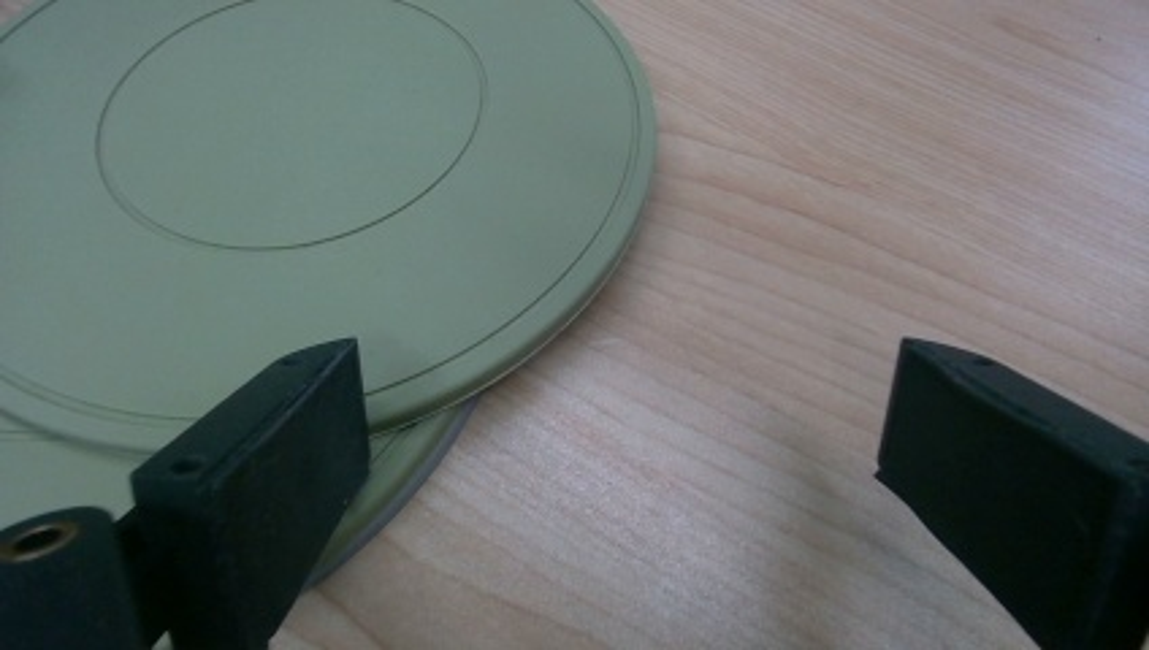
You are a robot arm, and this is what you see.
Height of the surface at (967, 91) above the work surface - 0mm
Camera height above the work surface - 111mm
